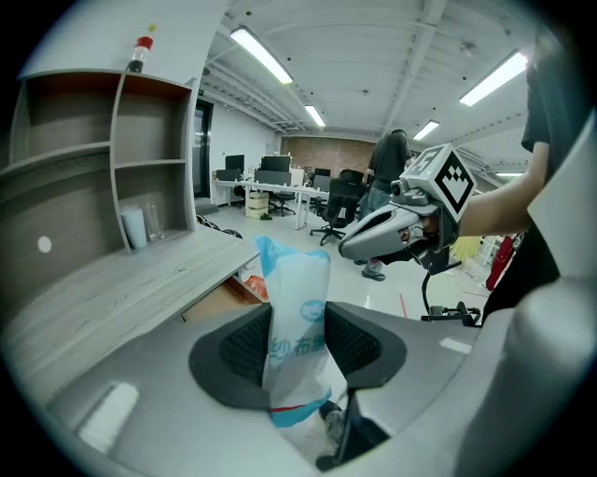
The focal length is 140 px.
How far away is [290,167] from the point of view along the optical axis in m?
2.403

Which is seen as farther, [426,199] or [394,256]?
[394,256]

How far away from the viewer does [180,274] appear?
0.913ft

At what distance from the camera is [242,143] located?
3.522 metres

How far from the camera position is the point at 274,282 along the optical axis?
0.102 m

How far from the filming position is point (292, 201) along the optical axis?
421.4 centimetres

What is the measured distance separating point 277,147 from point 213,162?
112.43 inches

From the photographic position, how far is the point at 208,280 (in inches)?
11.11

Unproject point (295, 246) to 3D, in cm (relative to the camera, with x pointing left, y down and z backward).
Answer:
(6.2, 16.8, -203.0)

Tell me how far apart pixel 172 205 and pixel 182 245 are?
0.237 metres

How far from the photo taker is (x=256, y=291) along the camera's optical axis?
34.66 inches

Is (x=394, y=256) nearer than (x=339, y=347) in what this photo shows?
No

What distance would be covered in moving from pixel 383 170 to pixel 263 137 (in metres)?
4.445

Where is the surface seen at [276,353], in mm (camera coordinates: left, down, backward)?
(19, 98, -94)

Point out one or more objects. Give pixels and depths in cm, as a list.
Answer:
- packet (298, 326): 9.7 cm

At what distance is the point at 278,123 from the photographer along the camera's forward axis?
12.872ft

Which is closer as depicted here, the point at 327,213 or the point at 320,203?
the point at 327,213

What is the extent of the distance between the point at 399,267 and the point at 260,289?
186.7cm
